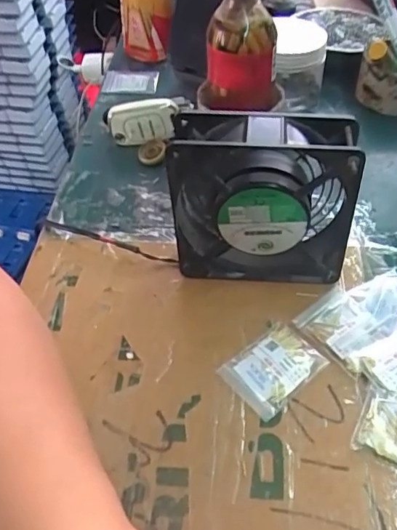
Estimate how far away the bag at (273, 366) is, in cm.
32.9
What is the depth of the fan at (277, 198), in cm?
34.9
